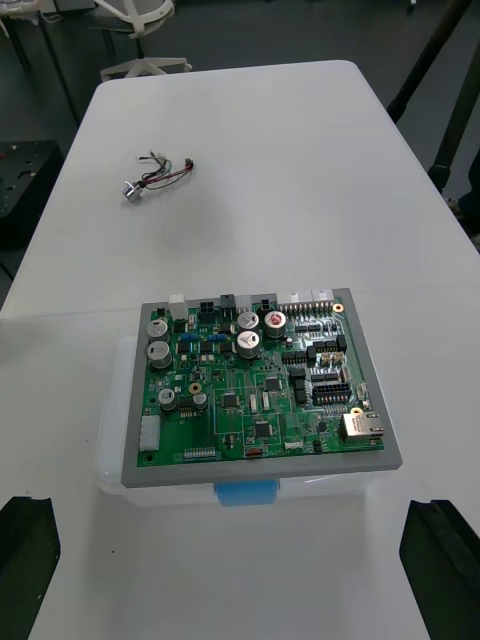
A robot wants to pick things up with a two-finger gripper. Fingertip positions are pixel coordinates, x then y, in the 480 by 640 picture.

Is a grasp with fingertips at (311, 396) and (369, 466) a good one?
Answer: No

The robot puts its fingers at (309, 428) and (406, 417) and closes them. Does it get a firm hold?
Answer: Yes

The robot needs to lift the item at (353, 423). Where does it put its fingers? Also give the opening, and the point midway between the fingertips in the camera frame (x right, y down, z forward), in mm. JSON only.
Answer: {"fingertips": [[353, 403], [366, 457]], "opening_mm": 40, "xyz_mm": [89, 77, 277]}

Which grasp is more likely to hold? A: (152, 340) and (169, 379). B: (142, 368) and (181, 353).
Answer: B

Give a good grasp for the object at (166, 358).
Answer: [[129, 359], [195, 359]]

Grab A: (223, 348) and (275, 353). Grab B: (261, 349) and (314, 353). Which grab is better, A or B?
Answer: A

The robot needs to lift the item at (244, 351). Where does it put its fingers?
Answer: [[220, 344], [278, 356]]

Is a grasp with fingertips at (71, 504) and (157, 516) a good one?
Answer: No

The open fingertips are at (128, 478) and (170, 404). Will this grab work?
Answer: No

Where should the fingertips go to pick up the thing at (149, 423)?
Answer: [[128, 435], [175, 434]]

